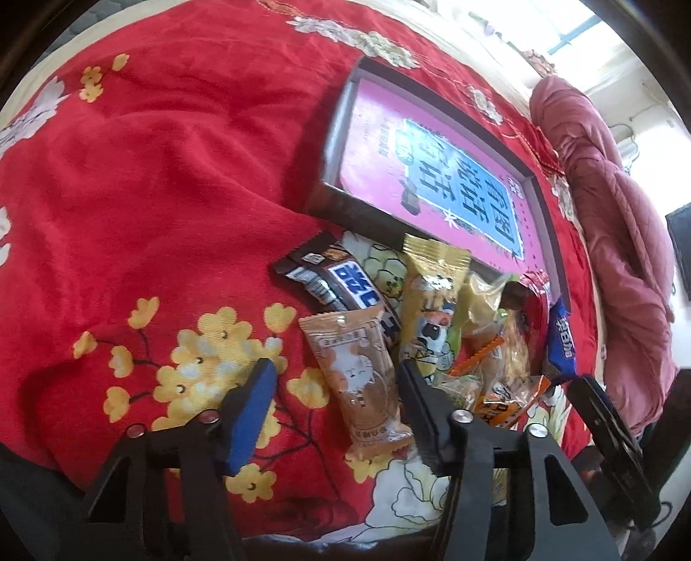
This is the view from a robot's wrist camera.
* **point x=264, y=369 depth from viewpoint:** 0.10 m
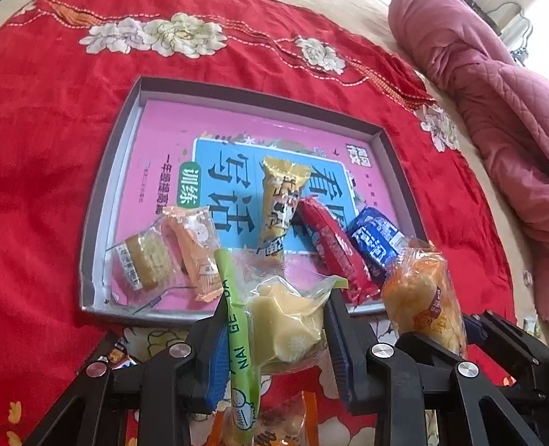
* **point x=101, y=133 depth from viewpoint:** 0.22 m
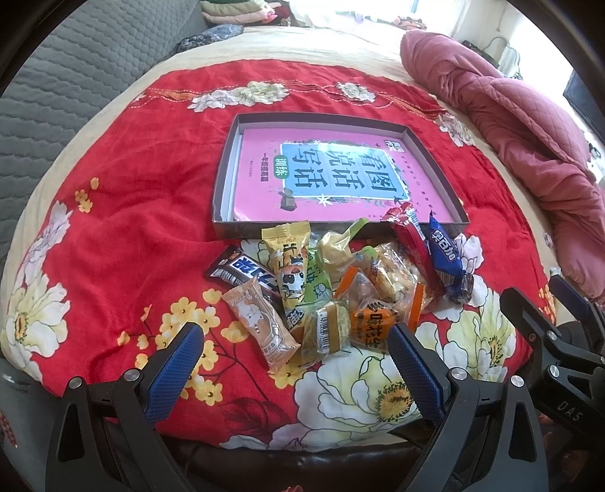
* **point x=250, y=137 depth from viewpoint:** 0.32 m
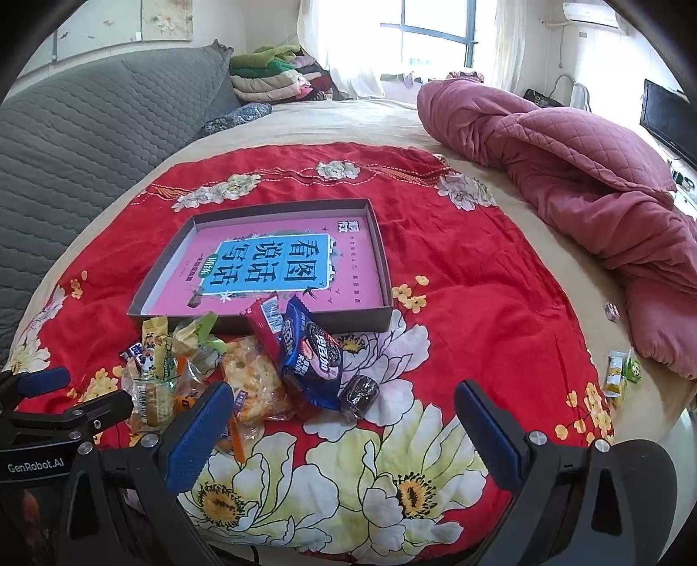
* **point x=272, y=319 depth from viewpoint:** 0.22 m
